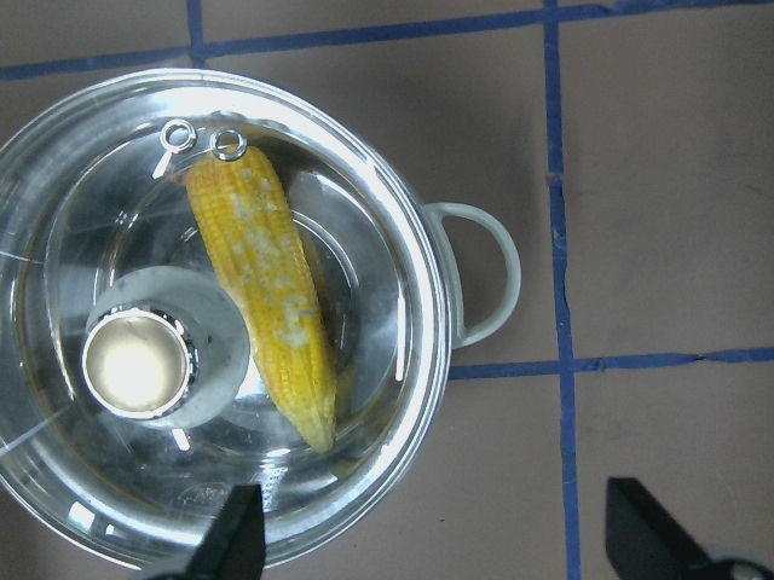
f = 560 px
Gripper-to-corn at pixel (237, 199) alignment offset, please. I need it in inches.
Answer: Left 3.7 in, up 3.7 in.
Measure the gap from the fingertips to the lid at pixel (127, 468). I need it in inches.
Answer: About 8.7 in.
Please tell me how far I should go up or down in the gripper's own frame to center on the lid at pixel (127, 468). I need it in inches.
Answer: Down 2.1 in.
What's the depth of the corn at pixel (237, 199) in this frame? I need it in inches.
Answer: About 11.9 in.
